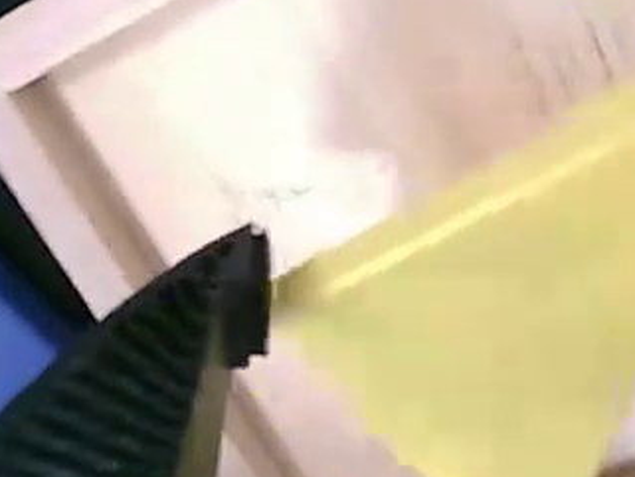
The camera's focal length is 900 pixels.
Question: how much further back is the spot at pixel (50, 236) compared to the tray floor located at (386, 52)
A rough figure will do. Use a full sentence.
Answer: The front-to-back separation from the tray floor located at (386, 52) back to the spot at pixel (50, 236) is 3 centimetres.

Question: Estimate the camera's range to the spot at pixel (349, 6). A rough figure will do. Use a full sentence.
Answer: From the lens, the spot at pixel (349, 6) is about 13 centimetres away.

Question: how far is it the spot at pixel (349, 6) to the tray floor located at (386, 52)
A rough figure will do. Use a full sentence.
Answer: Between the spot at pixel (349, 6) and the tray floor located at (386, 52), the distance is 1 centimetre.

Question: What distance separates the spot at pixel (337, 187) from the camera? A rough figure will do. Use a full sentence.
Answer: Looking through the camera, the spot at pixel (337, 187) is about 15 centimetres away.

